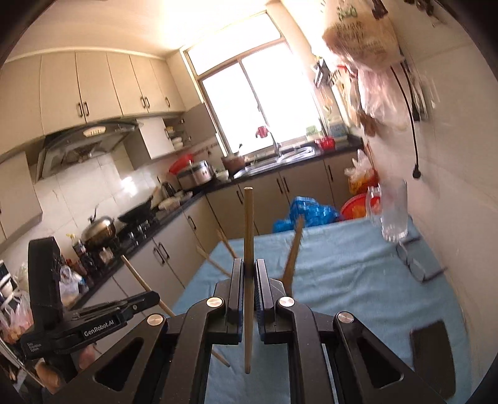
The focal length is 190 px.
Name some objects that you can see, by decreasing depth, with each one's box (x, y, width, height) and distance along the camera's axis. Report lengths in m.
silver rice cooker: [177, 160, 38, 31], 1.695 m
black frying pan: [118, 196, 35, 28], 1.306 m
hanging plastic bag: [344, 149, 33, 46], 1.026 m
blue plastic bag: [273, 197, 67, 36], 0.840 m
hanging plastic bag: [340, 73, 21, 54], 0.688 m
hanging plastic bag: [358, 69, 51, 62], 0.434 m
clear glass mug: [365, 177, 43, 66], 0.380 m

